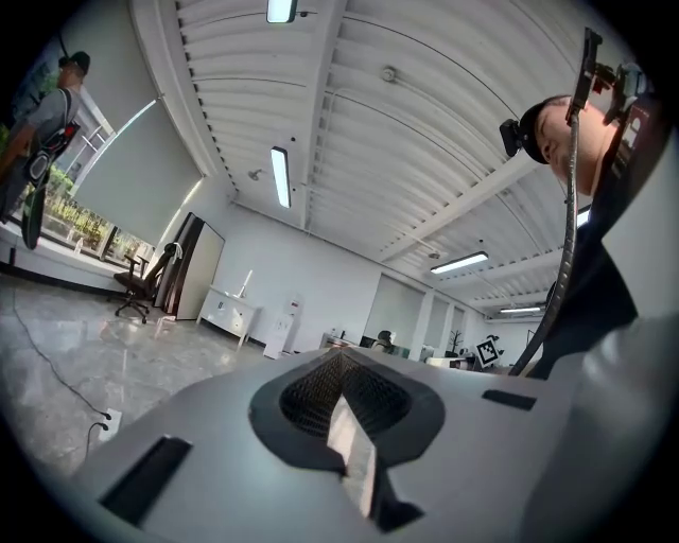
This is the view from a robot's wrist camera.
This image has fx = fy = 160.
Q: How much farther than point (x=271, y=333) is point (x=301, y=344) from the camera? No need to be exact.
A: 0.5 meters.
Q: How far back from the lens is point (x=271, y=281)? No need to be exact.
A: 3.5 meters.
Q: Could you check if point (x=465, y=204) is closer to the camera than 0.9 meters? Yes or no?
A: No.
Q: Give me the depth of point (x=354, y=215). No need to be exact.
A: 3.0 meters.
Q: Calculate the distance from point (x=465, y=204) to point (x=354, y=215). No need to be exact.
A: 1.9 meters.
Q: Depth reading at point (x=290, y=225)? No need to be exact.
A: 3.9 meters.
Q: In three-dimensional space, how far apart are point (x=271, y=281) and point (x=271, y=333)? No need to be exact.
A: 1.2 meters.
Q: what is distance of point (x=277, y=254) to the camera
No need to be exact.
A: 3.7 meters.
